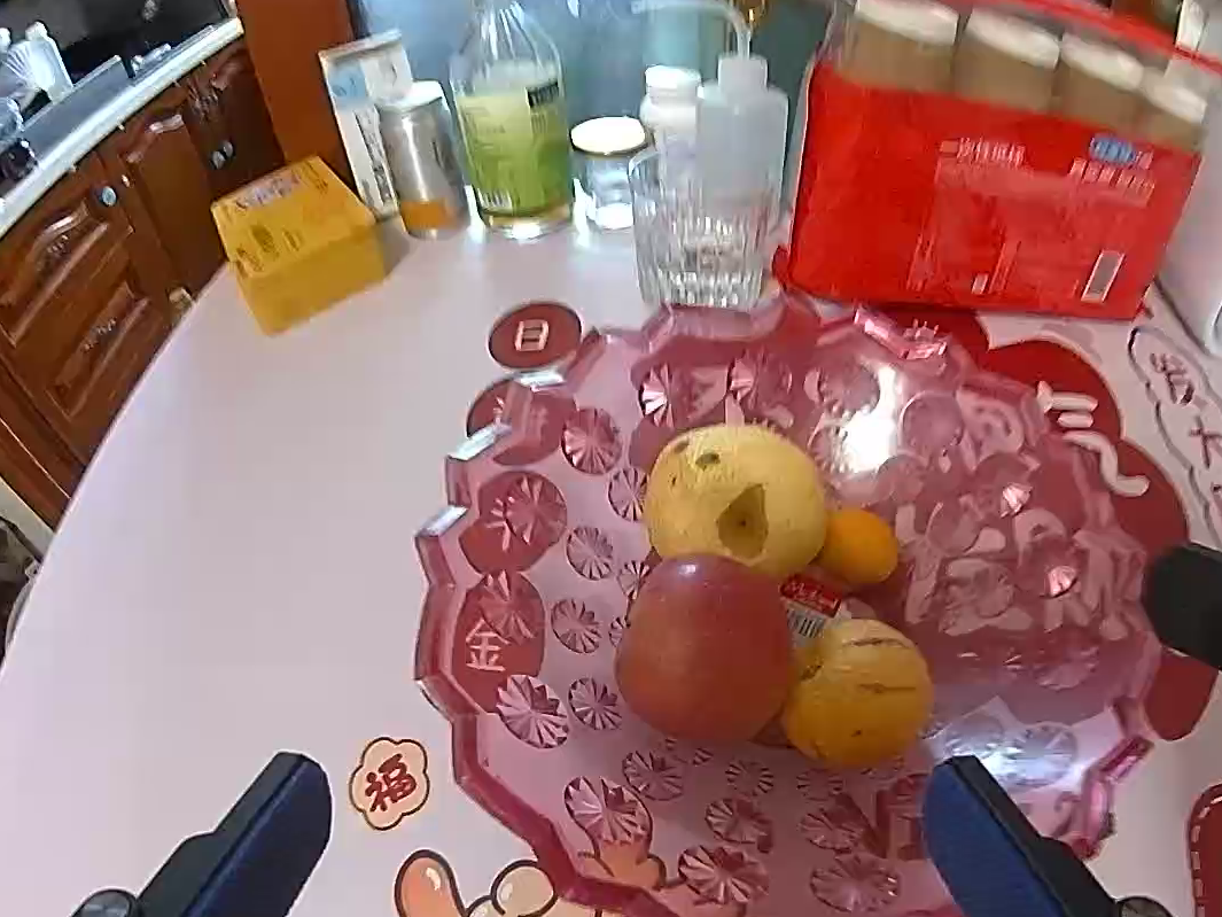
> If something struck the yellow striped fruit at (856, 691) on its left as seen in the photo, would the yellow striped fruit at (856, 691) move toward the middle or the edge of the frame?
The edge.
> If you rotated this photo by 180 degrees, would the yellow striped fruit at (856, 691) be the higher of the two, compared with the yellow pear?
Yes.
> Does hugging the left side of the frame give less or more clearance from the yellow striped fruit at (856, 691) than hugging the right side?
More.
> If x were measured rightward from the left edge, which of the yellow box at (300, 242) and the image centre would have the higher x, the centre or the object?
The centre.
> If a level laser beam moves downward across the image from its top, which of the yellow pear or the red apple does it cross first?
The yellow pear.
